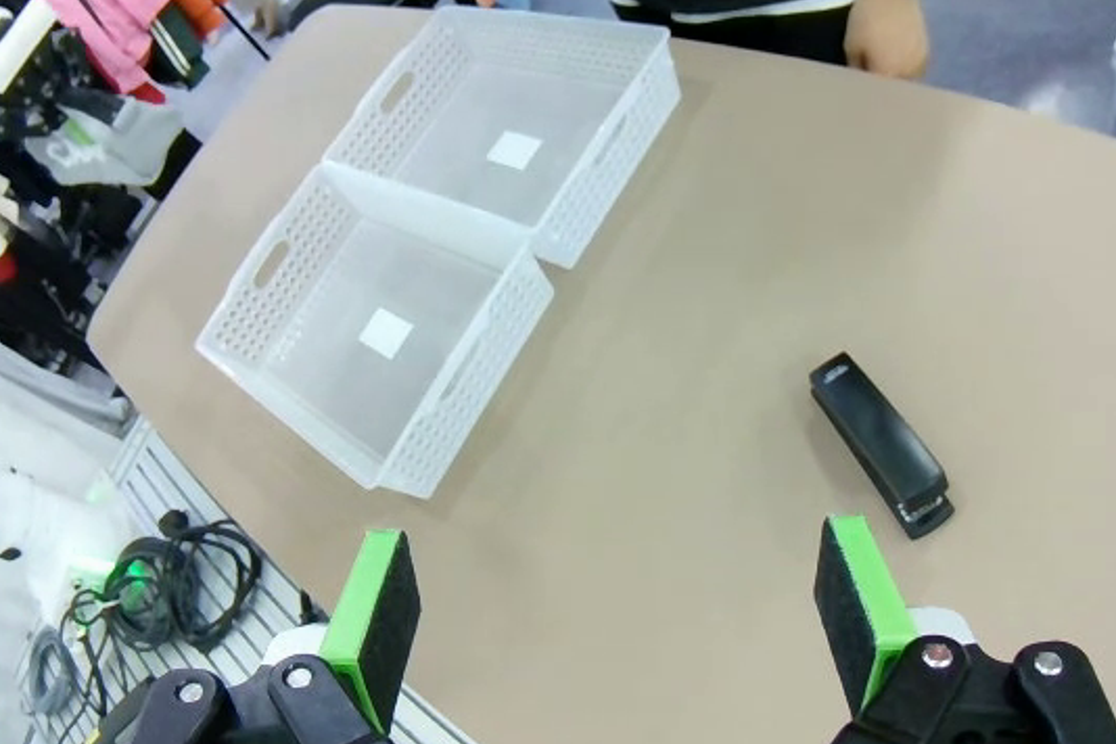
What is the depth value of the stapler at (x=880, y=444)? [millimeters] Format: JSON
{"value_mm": 403}

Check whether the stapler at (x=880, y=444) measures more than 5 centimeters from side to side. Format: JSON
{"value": false}

